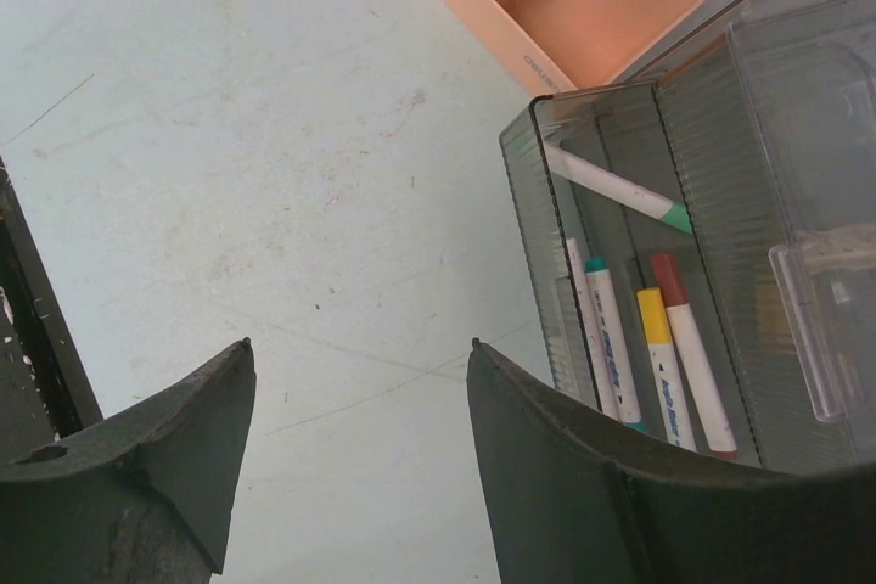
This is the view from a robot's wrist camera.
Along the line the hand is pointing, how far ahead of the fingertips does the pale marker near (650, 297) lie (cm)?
10 cm
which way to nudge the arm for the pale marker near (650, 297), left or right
right
